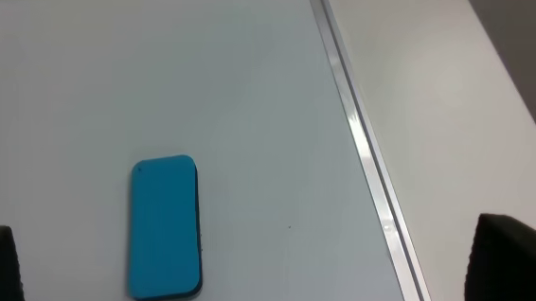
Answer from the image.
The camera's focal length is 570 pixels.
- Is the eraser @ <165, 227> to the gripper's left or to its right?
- Pretty sure it's left.
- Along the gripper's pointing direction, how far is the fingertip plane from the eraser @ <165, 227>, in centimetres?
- Estimated 26 centimetres.
